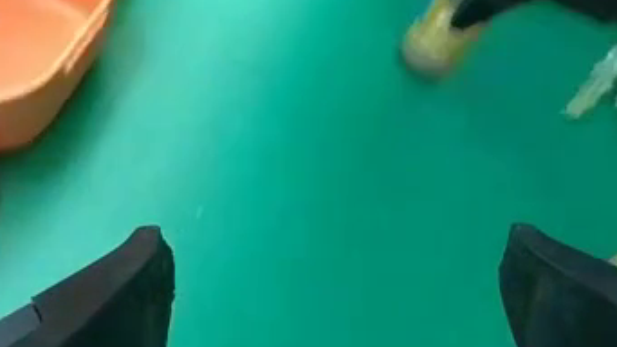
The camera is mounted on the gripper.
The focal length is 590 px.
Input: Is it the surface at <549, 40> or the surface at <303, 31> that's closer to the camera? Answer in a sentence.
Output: In this photo, of the surface at <549, 40> and the surface at <303, 31>, the one closer to the camera is the surface at <303, 31>.
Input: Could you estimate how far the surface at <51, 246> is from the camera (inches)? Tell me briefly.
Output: The surface at <51, 246> is at a depth of 12.2 in.
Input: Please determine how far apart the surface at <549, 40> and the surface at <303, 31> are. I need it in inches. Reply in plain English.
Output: Straight-line distance, the surface at <549, 40> to the surface at <303, 31>: 9.6 in.
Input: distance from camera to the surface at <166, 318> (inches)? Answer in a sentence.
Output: From the viewpoint of this photo, the surface at <166, 318> is 3.9 in away.
